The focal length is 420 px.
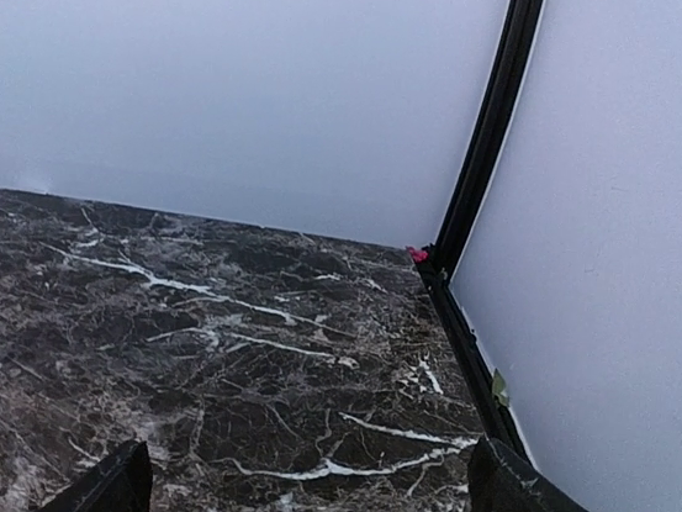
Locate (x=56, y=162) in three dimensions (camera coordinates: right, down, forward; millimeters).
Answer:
(-376, -126, 463)

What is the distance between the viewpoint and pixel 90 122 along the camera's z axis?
0.447 metres

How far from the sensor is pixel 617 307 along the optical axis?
0.909 ft

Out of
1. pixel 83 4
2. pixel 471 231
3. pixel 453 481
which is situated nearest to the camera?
pixel 453 481

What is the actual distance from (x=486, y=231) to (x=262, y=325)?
1.008 ft

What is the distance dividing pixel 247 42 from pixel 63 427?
1.379 feet

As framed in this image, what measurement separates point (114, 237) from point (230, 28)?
26.6 cm

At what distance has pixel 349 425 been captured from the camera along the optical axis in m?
0.279

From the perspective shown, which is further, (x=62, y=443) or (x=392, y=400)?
(x=392, y=400)

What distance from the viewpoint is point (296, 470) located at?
23.6cm

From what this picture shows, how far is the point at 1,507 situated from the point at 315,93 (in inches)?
19.06

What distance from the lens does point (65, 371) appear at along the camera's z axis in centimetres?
24.5

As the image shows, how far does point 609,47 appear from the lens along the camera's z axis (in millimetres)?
299

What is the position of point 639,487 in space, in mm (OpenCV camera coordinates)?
(205, 155, 208)

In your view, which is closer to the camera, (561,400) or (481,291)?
(561,400)

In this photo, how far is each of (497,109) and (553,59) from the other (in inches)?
3.86

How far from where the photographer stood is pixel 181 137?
0.475m

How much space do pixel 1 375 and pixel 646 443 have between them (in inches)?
17.51

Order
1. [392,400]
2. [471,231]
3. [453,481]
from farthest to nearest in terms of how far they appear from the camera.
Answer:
1. [471,231]
2. [392,400]
3. [453,481]

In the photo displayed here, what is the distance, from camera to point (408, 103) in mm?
485

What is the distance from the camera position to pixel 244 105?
466 mm

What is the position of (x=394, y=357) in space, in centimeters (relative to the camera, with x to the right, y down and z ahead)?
(4.6, 8.6, 35.3)
